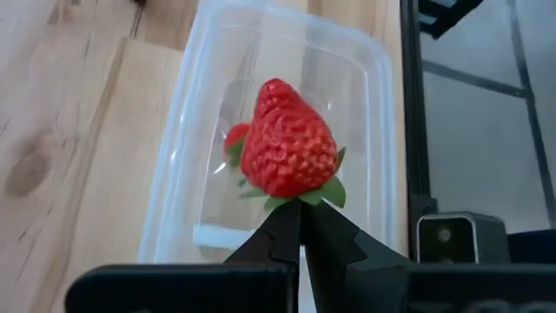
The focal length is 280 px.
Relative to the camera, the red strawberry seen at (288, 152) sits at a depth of 8.6 centimeters.
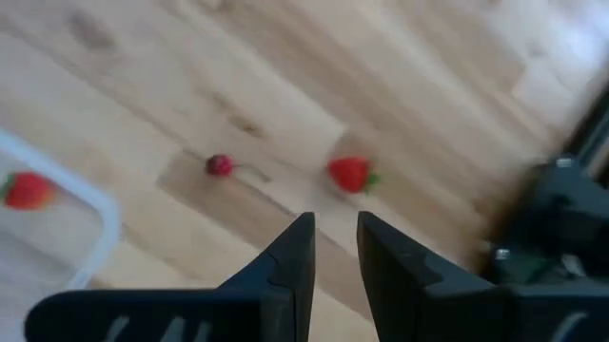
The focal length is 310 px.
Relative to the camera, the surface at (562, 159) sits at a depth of 30.4 centimeters.
